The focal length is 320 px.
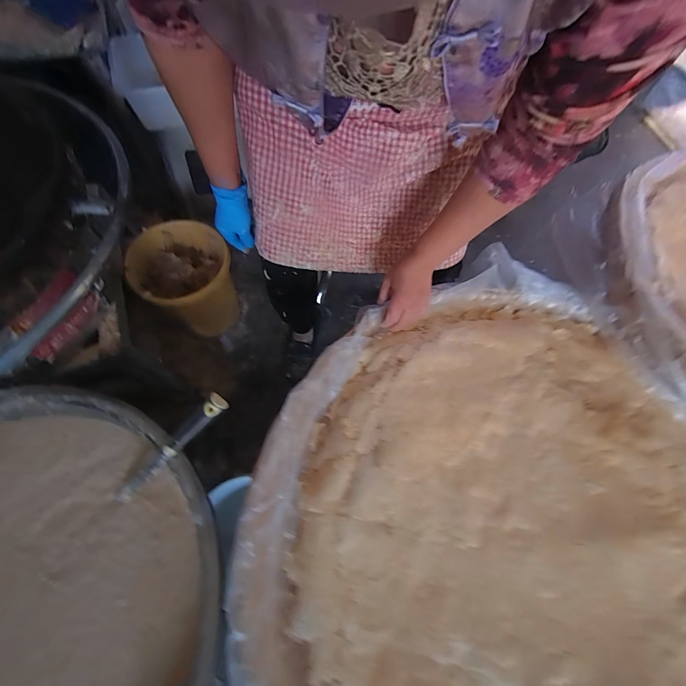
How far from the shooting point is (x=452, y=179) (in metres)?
0.521

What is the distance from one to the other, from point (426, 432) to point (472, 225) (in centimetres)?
30.2

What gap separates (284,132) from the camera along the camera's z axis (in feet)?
1.513

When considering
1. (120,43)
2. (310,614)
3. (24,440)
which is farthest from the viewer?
(120,43)

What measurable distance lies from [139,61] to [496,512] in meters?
1.248

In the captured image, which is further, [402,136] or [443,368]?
[443,368]

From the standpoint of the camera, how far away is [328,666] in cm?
37.5

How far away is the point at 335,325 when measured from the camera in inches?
40.45

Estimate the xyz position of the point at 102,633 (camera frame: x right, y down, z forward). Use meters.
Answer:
(-0.316, 0.383, 0.424)

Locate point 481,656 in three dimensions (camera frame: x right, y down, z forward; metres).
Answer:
(0.168, 0.379, 0.389)

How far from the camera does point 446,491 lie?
46.9 cm

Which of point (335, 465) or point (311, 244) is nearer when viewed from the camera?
point (335, 465)

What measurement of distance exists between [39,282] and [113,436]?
0.830 feet

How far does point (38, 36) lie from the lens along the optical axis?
2.007 ft

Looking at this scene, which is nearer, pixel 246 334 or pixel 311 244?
pixel 311 244

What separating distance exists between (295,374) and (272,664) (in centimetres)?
62.4

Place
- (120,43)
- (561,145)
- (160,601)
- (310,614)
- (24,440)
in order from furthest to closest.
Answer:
(120,43), (24,440), (160,601), (310,614), (561,145)

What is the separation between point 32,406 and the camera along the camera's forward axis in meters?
0.503

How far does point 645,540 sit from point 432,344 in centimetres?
39.2

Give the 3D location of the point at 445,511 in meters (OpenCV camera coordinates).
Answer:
(0.145, 0.239, 0.458)

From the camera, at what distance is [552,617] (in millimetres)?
407

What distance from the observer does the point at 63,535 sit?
476 mm

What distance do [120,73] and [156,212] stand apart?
1.225ft
